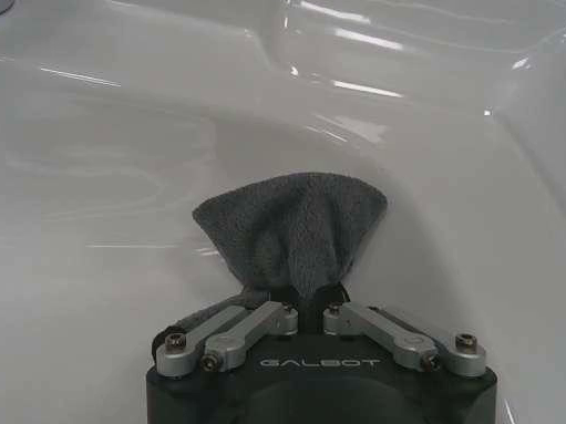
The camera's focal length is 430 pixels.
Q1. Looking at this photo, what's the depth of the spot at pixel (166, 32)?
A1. 28.2 cm

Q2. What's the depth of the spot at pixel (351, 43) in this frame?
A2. 30.3 cm

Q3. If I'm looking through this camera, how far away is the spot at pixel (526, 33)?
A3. 30.3 cm

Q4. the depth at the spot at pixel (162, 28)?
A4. 28.4 cm

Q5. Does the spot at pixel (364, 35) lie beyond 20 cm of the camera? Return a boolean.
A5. True

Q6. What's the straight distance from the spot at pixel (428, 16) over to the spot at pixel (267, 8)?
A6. 11.3 cm

